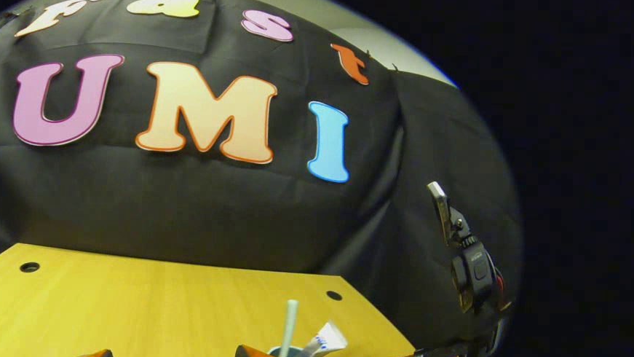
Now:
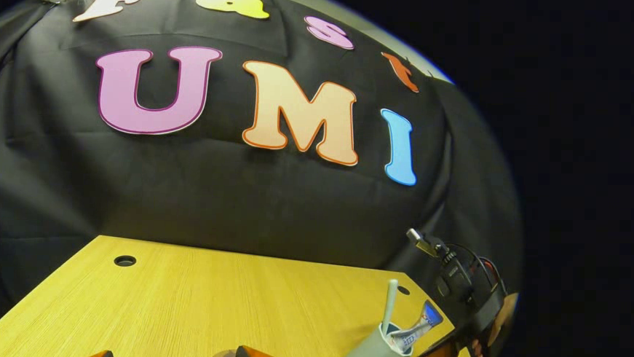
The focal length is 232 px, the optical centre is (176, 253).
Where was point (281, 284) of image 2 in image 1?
[177, 290]
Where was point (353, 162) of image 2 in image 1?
[266, 159]
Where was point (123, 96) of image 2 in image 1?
[32, 109]
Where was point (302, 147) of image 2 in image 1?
[202, 147]
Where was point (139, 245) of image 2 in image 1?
[48, 252]
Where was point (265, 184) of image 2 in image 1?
[163, 188]
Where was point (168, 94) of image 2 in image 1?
[69, 104]
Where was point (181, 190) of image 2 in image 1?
[80, 198]
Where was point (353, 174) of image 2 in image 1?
[267, 173]
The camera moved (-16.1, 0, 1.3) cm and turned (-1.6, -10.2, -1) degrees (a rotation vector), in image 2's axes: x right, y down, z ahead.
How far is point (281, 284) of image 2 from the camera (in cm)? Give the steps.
Same point in image 1: (177, 290)
Lens distortion: too large to triangulate
Depth by eye ≈ 53.1 cm
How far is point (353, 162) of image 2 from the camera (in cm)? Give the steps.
Same point in image 1: (266, 159)
Lens distortion: too large to triangulate
Depth by eye ≈ 47.4 cm
